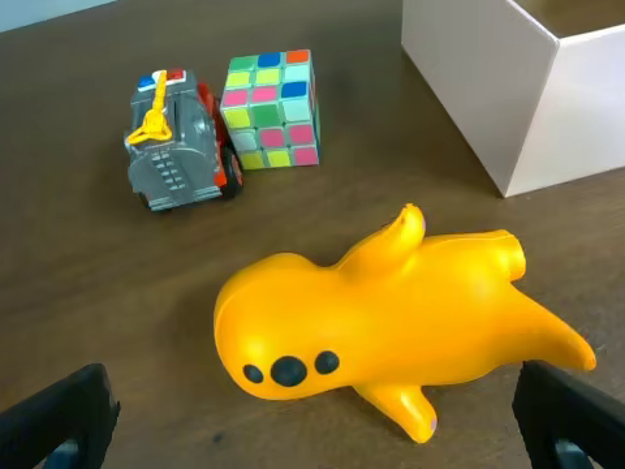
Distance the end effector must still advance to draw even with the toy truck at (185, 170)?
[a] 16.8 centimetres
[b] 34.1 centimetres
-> [a]
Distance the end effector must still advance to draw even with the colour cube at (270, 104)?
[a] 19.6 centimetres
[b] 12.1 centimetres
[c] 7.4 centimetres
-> [a]
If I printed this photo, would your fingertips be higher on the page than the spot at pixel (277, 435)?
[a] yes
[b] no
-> [a]
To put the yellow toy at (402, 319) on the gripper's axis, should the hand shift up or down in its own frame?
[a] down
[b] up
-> [a]
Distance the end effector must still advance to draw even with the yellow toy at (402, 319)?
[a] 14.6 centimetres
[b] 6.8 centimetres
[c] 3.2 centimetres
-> [b]
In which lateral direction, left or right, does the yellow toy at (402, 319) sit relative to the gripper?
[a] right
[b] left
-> [a]
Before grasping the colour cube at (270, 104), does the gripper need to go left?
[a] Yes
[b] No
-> [a]
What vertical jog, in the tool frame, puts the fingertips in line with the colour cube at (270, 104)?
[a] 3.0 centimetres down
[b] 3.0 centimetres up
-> [b]
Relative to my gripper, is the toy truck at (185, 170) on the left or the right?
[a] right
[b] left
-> [b]
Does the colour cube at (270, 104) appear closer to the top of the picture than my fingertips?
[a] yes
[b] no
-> [a]
